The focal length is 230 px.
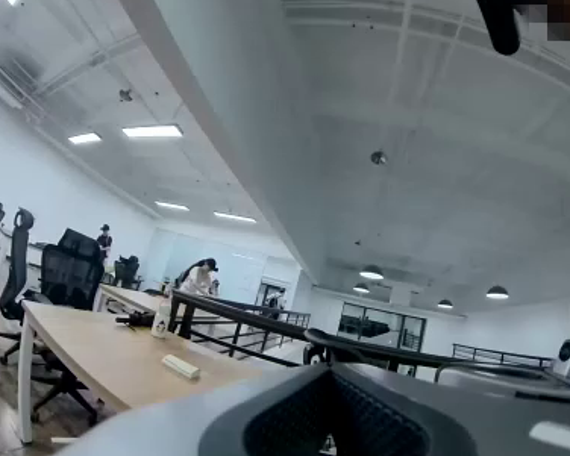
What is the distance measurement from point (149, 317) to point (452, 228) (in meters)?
5.191

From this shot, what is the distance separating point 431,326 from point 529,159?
538.6 centimetres

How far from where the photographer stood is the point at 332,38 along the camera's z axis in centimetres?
197.7

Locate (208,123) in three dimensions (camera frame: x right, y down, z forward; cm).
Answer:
(-56.2, -75.2, 159.0)

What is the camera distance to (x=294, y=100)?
101.43 inches

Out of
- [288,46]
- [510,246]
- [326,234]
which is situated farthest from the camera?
[326,234]

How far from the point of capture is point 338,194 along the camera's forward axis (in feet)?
15.036

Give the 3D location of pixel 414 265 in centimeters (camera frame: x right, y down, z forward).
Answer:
(386.4, 110.9, 604.8)

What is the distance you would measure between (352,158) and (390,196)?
1.144 meters

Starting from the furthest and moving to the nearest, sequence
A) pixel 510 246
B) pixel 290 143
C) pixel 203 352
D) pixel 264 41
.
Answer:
pixel 510 246 → pixel 290 143 → pixel 264 41 → pixel 203 352

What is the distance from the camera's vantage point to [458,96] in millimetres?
1914

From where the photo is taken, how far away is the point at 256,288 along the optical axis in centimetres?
591.1

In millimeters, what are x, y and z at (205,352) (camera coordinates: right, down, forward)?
(-457, 671, 1144)

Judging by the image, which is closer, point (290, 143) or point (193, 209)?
point (290, 143)

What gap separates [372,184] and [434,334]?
501.9 cm

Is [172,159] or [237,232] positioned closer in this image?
[172,159]

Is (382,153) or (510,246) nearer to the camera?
(382,153)

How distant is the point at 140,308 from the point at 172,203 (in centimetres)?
523.2

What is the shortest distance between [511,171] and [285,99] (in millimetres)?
3258

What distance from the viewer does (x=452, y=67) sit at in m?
1.685

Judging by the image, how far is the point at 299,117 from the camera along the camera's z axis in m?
2.829

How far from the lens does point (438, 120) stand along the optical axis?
2.303 m

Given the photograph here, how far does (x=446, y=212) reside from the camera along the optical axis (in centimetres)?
373.8
